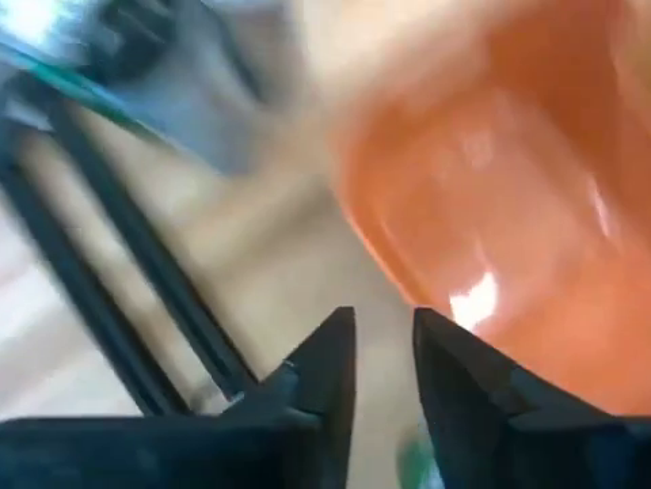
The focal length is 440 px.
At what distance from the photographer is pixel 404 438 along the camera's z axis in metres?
0.31

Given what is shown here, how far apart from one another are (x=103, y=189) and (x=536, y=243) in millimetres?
320

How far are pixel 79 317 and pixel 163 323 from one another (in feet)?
0.19

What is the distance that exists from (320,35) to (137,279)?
0.23 metres

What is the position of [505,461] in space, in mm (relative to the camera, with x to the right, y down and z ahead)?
(24, 28, 56)

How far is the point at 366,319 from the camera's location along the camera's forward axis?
32.2 centimetres

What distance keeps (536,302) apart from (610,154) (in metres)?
0.11

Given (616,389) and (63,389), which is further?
(63,389)

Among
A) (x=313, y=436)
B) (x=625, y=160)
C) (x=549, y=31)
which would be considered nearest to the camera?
(x=313, y=436)

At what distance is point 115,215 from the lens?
32.8 centimetres

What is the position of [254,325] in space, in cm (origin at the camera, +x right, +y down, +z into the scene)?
(-5.3, 6.0, 32.9)

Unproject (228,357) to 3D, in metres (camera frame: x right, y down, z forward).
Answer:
(-0.068, 0.080, 0.311)

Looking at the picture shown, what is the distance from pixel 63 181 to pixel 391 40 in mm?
274

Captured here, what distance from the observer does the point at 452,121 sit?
1.014 ft

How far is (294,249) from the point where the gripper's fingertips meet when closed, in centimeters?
22.5

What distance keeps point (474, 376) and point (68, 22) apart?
25.3 centimetres

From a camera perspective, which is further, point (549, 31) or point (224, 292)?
point (224, 292)

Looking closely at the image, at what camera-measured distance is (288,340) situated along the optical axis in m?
0.33

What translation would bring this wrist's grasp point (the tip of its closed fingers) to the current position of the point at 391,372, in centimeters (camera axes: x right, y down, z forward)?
(3.3, 7.4, 21.0)

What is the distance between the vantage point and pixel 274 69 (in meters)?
0.34

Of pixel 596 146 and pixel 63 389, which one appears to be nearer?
pixel 596 146

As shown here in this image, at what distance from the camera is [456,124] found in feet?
1.03

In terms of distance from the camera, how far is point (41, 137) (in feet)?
1.14

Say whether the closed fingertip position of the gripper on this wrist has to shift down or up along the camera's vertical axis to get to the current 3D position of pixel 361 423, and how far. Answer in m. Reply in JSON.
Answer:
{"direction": "down", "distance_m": 0.110}

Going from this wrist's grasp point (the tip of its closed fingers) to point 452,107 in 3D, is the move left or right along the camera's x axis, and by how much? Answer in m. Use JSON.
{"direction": "right", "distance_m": 0.072}

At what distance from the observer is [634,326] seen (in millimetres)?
306

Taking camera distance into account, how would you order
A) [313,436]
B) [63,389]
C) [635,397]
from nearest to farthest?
[313,436] < [635,397] < [63,389]
